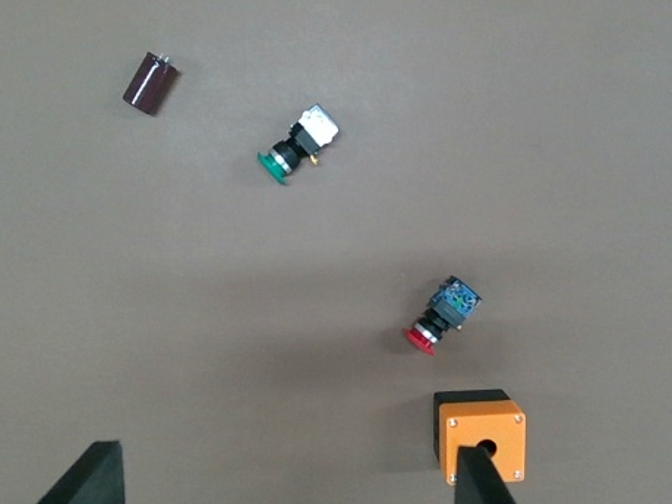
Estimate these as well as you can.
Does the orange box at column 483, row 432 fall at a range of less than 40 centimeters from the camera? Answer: no
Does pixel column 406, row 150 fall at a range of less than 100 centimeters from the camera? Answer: yes
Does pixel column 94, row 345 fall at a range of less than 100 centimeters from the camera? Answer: yes
